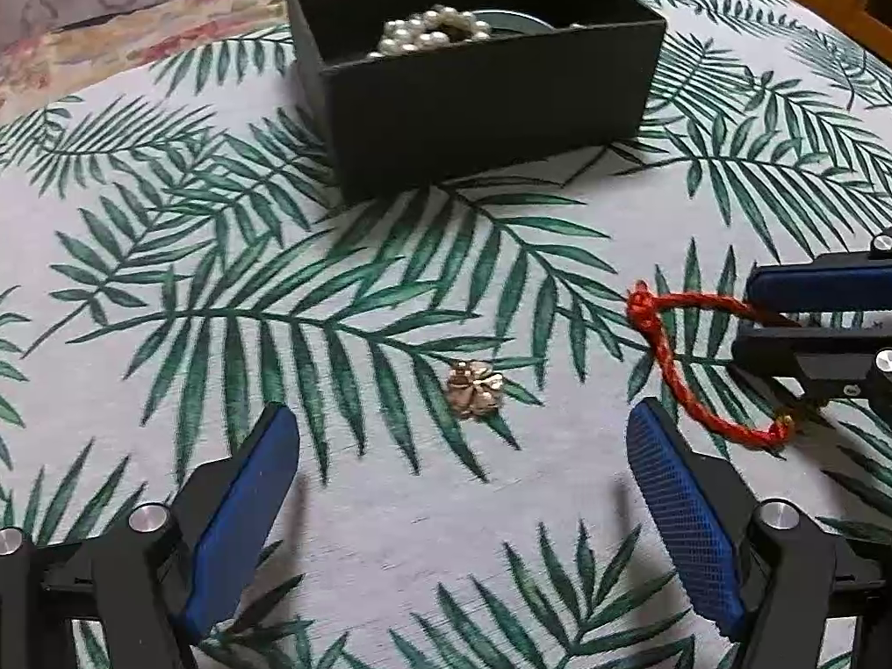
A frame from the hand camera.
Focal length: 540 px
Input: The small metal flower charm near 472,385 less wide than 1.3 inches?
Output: Yes
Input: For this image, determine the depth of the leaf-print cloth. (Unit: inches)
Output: 4.2
